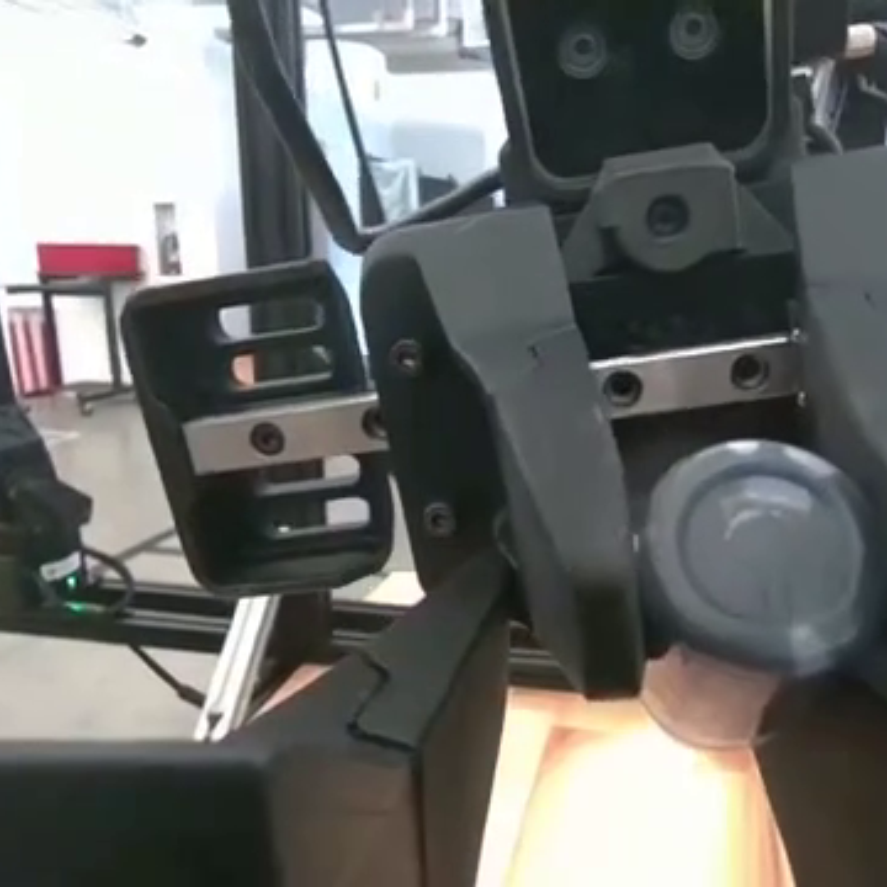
(1) Say whether the grey cap at pixel (767, 555) is less than 2cm from the pincer tips.
Solution: no
